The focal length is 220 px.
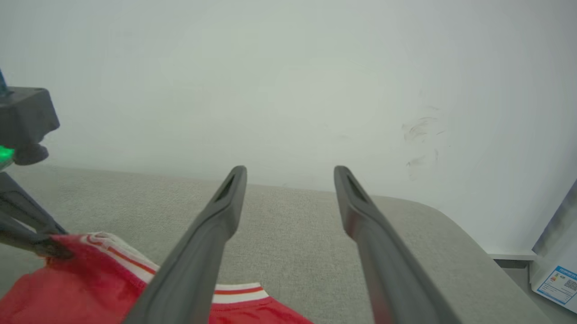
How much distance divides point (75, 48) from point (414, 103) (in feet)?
2.81

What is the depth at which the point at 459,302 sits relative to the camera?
0.24 metres

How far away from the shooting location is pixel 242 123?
0.57 metres

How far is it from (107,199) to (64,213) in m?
0.06

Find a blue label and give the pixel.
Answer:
(556, 283)

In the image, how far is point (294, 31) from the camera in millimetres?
492

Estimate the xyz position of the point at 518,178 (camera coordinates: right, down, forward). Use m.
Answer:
(0.673, 0.055, 0.612)

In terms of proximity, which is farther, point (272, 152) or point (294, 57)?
point (272, 152)

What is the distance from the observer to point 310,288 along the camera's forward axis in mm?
240

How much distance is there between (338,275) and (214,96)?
48.3 cm

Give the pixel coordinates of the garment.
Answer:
(67,288)

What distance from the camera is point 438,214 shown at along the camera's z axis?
0.43 m

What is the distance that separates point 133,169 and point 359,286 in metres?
0.67

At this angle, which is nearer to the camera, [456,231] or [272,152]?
[456,231]

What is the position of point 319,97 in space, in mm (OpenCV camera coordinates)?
(77, -155, 543)

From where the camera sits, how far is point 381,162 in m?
0.60

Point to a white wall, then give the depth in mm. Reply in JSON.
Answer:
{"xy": [289, 67], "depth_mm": 519}

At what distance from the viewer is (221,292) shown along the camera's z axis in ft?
0.73

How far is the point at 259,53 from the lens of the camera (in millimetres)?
510
